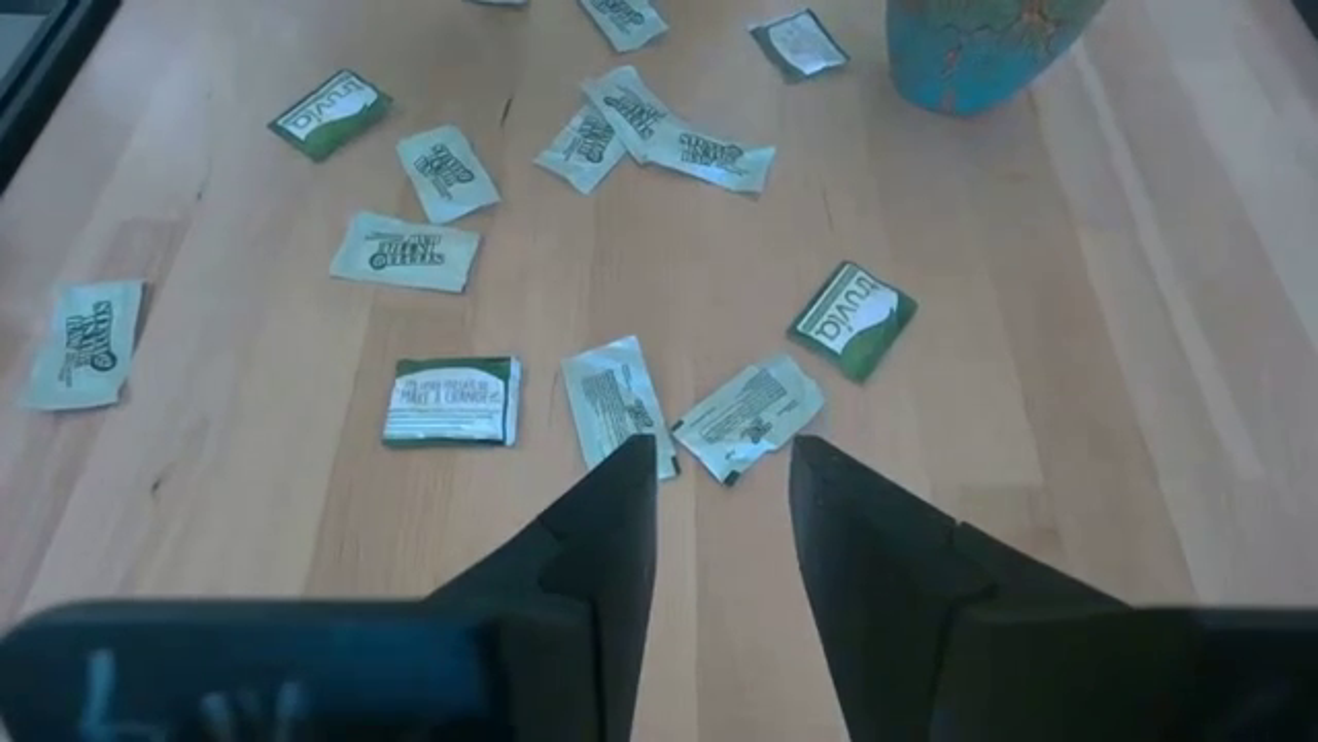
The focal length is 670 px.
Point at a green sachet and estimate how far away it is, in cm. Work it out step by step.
Pixel: (344, 104)
Endpoints: (293, 144), (372, 85)
Apparent size = √((372 − 293)² + (144 − 85)²) = 99 px
Actual size ≈ 5.2 cm
Depth = focal length × actual size / apparent size = 670 × 5.2 / 99 = 35.2 cm
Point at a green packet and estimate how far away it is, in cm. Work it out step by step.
Pixel: (849, 326)
Endpoints: (816, 293), (890, 346)
Apparent size = √((890 − 816)² + (346 − 293)²) = 91 px
Actual size ≈ 4.0 cm
Depth = focal length × actual size / apparent size = 670 × 4.0 / 91 = 29.5 cm
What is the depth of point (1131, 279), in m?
0.317
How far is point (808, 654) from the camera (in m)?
0.234
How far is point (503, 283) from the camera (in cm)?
30.1
